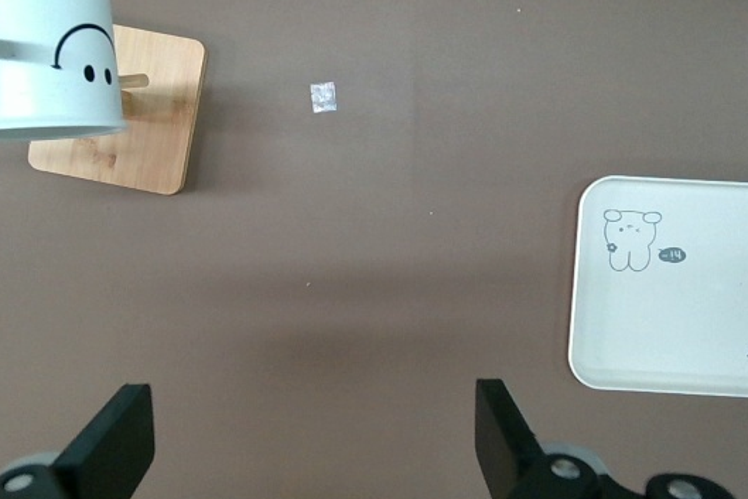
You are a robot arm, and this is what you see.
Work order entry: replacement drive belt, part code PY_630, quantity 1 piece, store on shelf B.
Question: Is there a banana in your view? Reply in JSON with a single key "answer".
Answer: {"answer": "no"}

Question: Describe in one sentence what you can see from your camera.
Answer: A brown surface holds a white tray with a bear drawing on the right, a small shiny scrap near the top, and a pale cup with a face drawn on it by a wooden stand at the upper left, with two black gripper fingers at the bottom edge.

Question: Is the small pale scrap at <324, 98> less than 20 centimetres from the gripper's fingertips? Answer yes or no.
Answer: no

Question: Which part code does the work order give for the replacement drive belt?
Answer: PY_630

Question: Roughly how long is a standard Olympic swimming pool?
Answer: A standard Olympic swimming pool is 50 metres long.

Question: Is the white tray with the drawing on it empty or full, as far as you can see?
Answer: Empty, as far as visible

